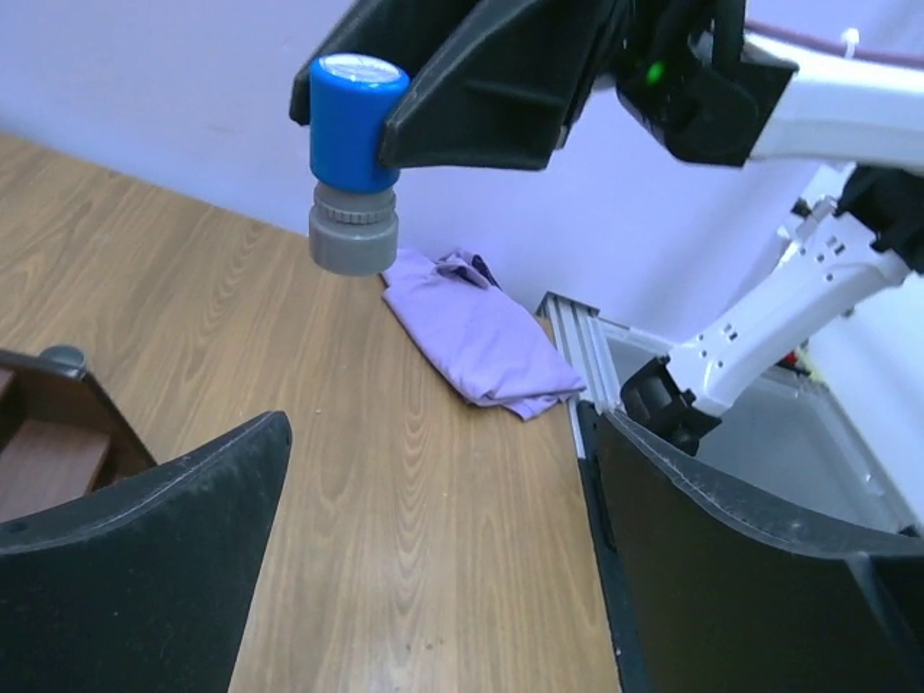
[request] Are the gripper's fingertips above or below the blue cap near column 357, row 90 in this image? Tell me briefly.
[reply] In the image, the gripper's fingertips are below the blue cap near column 357, row 90.
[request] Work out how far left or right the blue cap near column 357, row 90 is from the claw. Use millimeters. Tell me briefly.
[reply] About 21 mm to the left.
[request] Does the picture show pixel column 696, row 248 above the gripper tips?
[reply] Yes.
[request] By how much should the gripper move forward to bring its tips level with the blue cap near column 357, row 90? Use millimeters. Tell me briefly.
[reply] The blue cap near column 357, row 90: 62 mm.
